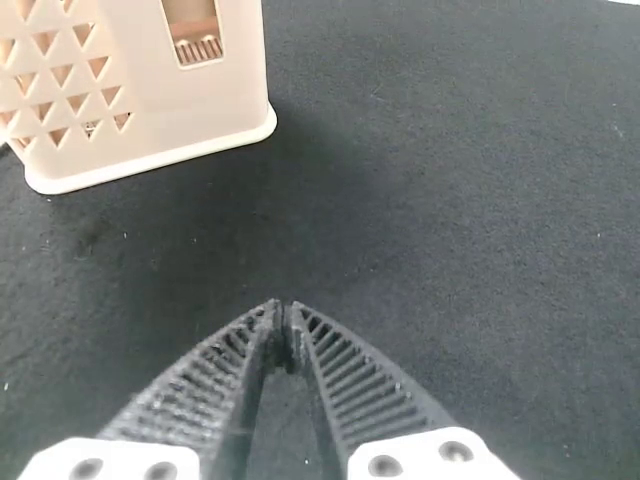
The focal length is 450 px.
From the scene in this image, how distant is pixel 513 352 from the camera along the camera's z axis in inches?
8.25

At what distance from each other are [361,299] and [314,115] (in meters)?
0.141

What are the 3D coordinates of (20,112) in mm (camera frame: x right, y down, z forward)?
(-152, -63, 236)

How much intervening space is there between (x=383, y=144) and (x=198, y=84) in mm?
119

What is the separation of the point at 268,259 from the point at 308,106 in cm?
12.8

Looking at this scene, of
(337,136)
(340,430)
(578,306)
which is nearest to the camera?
(340,430)

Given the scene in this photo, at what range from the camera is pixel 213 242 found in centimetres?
24.4

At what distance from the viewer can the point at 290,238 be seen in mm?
248

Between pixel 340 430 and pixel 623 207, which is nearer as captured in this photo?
pixel 340 430

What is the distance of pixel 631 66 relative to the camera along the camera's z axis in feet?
1.143

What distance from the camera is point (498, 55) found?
0.350 metres

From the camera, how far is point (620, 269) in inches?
9.34

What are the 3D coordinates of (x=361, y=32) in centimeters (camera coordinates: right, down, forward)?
(3.8, -16.2, 36.6)

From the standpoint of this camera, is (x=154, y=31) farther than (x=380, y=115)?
No

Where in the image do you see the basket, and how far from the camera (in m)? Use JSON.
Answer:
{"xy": [150, 90], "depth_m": 0.254}

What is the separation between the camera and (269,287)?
9.00 inches

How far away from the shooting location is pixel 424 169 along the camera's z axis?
11.02 inches
